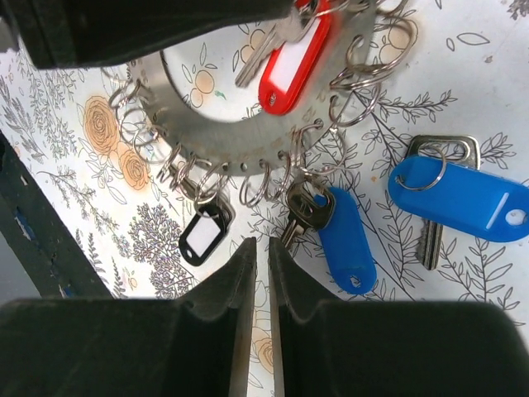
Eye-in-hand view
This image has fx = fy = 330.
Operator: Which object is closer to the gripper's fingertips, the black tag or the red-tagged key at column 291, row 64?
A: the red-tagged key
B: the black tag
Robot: B
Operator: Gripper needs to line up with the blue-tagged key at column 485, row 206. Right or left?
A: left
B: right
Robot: B
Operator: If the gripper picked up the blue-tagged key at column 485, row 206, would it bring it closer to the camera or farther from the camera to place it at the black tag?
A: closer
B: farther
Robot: B
